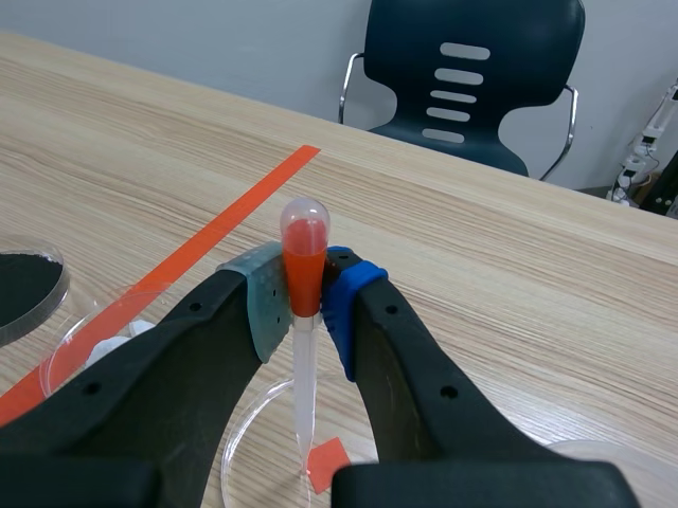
Input: The spot at pixel (381, 262) is how far from the camera?
Output: About 308 millimetres.
Input: The spot at pixel (599, 94) is how far from the camera?
Output: About 1272 millimetres.
Input: Which has the lower depth value, the spot at pixel (621, 94) or the spot at pixel (321, 234)?
Output: The spot at pixel (321, 234).
Input: Does the spot at pixel (388, 170) lie farther from the camera than the spot at pixel (93, 224)? Return a boolean.
Output: True
Input: Estimate the distance between the camera and the spot at pixel (389, 247).
Output: About 321 millimetres.
Input: How much distance lies between the spot at pixel (93, 224) and the spot at pixel (388, 170), point to point?
Output: About 256 millimetres.
